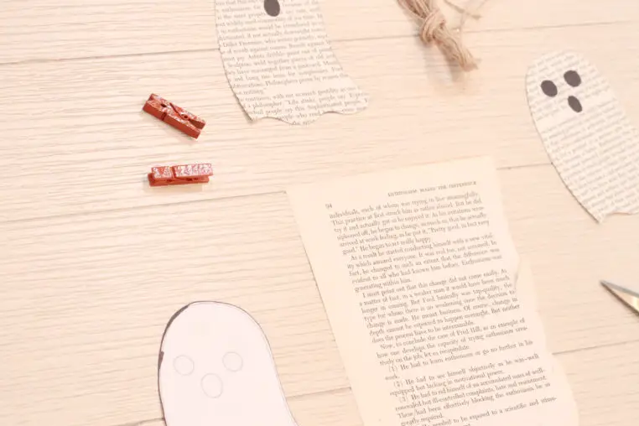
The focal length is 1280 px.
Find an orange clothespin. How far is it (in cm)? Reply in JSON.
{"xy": [174, 116], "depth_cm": 65.5}
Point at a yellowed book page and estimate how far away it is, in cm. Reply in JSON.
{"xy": [438, 335], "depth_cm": 65.0}
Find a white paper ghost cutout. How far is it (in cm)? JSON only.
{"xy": [230, 407], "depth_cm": 61.1}
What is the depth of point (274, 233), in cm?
65.1
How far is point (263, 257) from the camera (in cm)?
64.5
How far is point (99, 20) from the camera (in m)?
0.672
